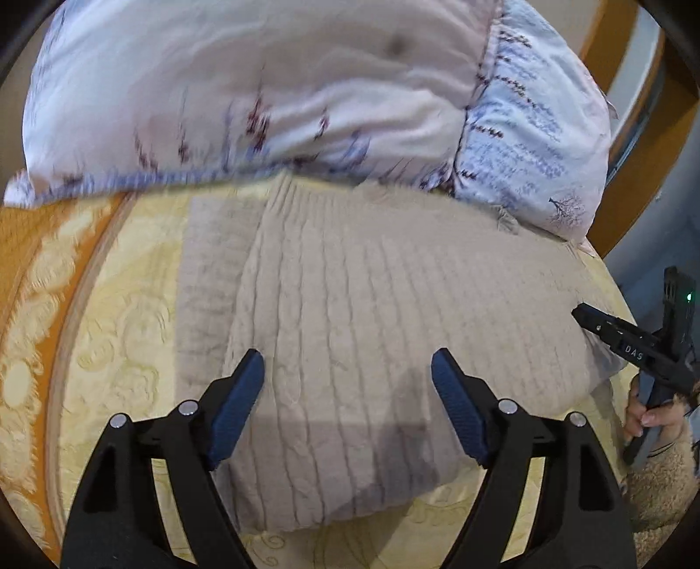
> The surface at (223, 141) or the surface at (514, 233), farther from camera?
The farther one is the surface at (514, 233).
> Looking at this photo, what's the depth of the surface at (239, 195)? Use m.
That's 0.208 metres.
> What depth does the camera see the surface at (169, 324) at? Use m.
Maybe 0.129 metres.
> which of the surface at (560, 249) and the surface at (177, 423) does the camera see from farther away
Farther: the surface at (560, 249)
